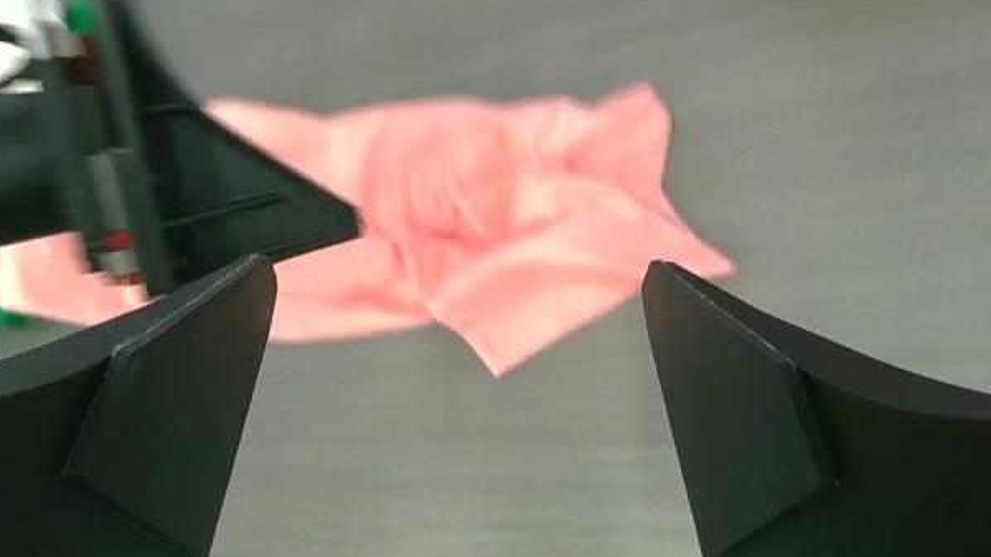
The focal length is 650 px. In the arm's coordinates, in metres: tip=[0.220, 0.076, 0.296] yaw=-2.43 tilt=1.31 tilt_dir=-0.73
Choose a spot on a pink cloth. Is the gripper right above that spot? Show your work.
Pink cloth: at (516, 219)
Going straight down, the gripper lands at: (672, 397)
Gap right in the picture ≈ -0.088 m
Gap up in the picture ≈ 0.121 m
Picture right, in the arm's axes = (cos(yaw), sin(yaw)) = (cos(-2.43), sin(-2.43)) = (-0.757, -0.653)
Picture up, in the arm's axes = (-sin(yaw), cos(yaw)) = (0.653, -0.757)
Move = gap right × picture right + gap up × picture up = -0.088 × (-0.757, -0.653) + 0.121 × (0.653, -0.757) = (0.146, -0.034) m
Goal = tip + move = (0.220, 0.076) + (0.146, -0.034) = (0.366, 0.042) m
Distance to move = √(0.146² + (-0.034)²) = 0.150 m
Lined up (within 0.02 m)? 0.150 ≥ 0.02, so no
